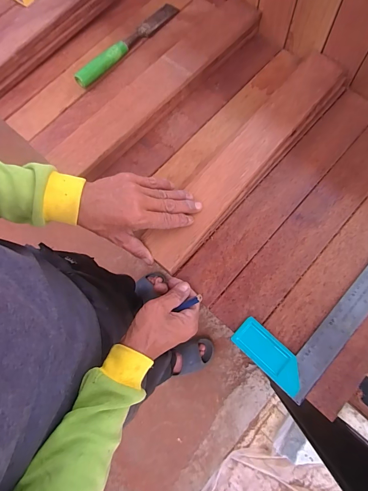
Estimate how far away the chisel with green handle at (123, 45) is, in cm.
51.0
